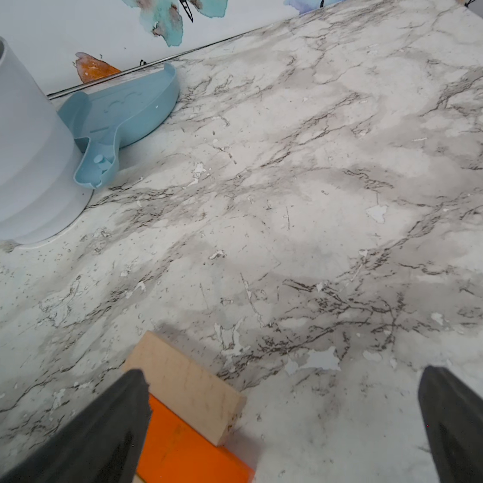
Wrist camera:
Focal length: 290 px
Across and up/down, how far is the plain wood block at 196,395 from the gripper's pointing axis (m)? 0.047 m left and 0.068 m down.
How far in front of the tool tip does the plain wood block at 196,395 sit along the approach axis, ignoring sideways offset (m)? About 0.043 m.
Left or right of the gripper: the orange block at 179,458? Left.
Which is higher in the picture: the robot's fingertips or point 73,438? The robot's fingertips.
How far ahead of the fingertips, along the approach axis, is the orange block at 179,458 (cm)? About 2.1 cm.
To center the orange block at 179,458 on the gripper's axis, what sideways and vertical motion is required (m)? 0.052 m left and 0.083 m down.
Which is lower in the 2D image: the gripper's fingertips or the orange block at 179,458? The orange block at 179,458.
